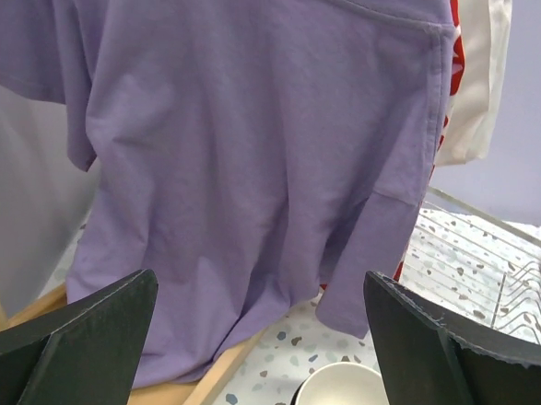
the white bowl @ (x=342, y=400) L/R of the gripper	right
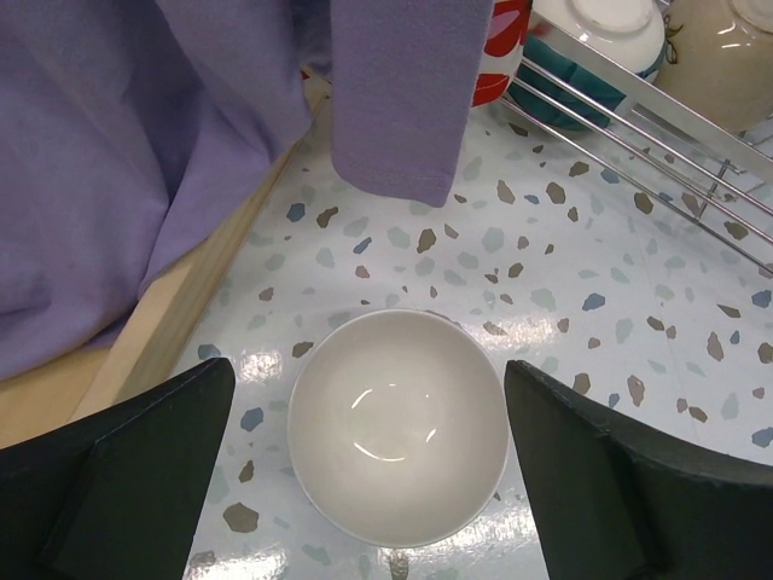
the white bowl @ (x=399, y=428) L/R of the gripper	right
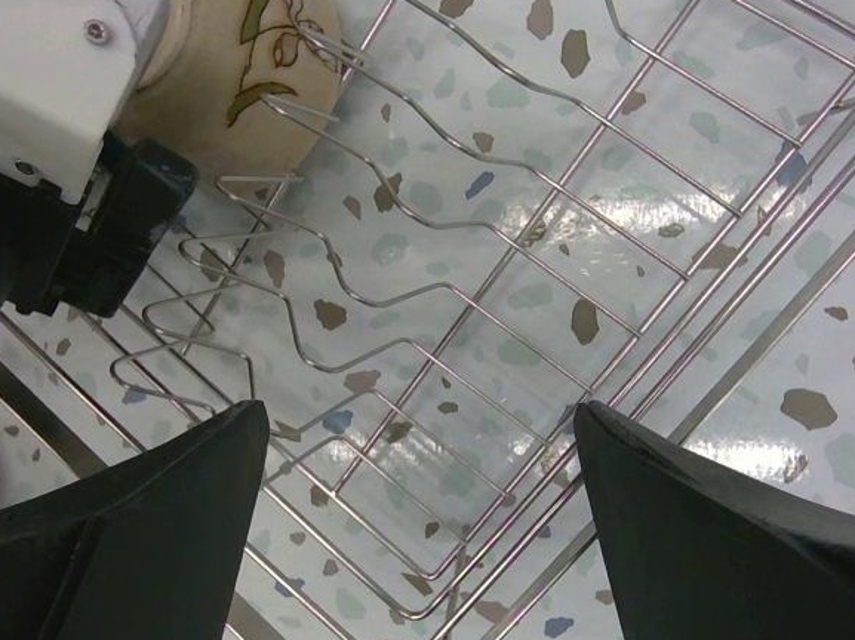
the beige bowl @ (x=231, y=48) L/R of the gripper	left
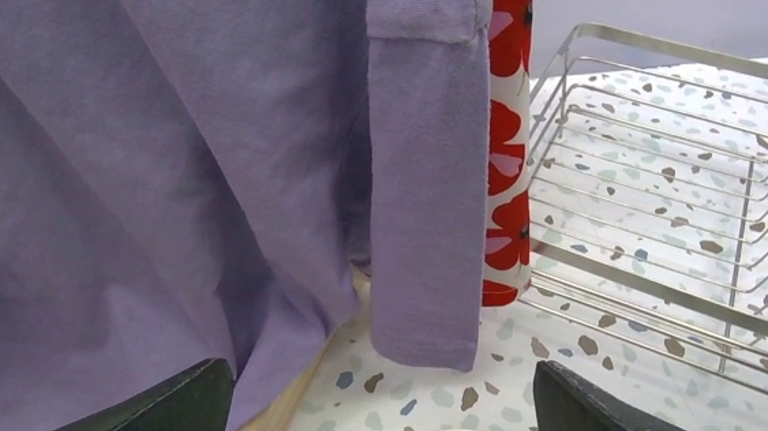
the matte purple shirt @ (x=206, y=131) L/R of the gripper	left
